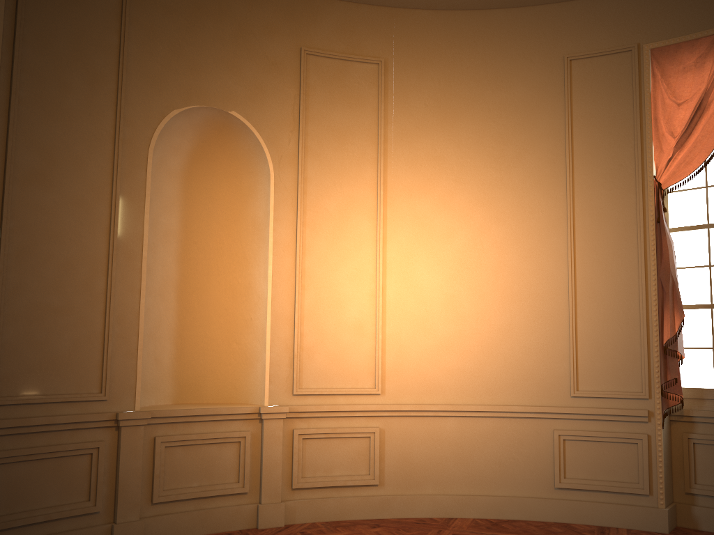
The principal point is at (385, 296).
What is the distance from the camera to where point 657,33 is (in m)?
4.90

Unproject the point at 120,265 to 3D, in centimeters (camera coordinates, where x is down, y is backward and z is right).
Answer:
(-21, -419, -179)

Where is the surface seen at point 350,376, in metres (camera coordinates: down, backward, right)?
(0.64, -4.95, -0.28)

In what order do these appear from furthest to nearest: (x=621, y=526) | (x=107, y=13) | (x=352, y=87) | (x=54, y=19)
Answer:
(x=352, y=87) > (x=621, y=526) > (x=107, y=13) > (x=54, y=19)

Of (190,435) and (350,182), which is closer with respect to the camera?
(190,435)

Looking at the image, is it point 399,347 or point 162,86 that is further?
point 399,347

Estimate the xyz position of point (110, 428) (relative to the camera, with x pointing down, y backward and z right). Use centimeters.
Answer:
(87, -407, -181)

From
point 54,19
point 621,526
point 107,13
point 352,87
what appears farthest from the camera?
point 352,87

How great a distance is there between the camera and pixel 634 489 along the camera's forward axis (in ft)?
15.2

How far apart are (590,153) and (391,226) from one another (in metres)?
1.72

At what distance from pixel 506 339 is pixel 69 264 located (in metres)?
3.25

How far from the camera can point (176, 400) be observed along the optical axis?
4804mm

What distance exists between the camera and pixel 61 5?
4.00 metres

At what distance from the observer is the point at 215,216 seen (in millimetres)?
5064

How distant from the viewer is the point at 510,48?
17.3 ft

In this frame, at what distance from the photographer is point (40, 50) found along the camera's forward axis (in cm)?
388

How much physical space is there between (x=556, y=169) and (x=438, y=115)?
1092 mm

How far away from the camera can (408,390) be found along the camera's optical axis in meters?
5.02

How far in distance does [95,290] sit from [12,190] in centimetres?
77

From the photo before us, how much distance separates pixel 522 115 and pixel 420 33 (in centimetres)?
113

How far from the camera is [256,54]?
4903 mm

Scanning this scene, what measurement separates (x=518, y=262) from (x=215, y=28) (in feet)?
9.88
